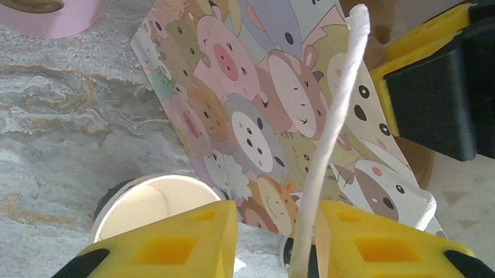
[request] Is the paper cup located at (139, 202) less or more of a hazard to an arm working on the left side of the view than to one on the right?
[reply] More
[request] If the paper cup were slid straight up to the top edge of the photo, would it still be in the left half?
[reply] Yes
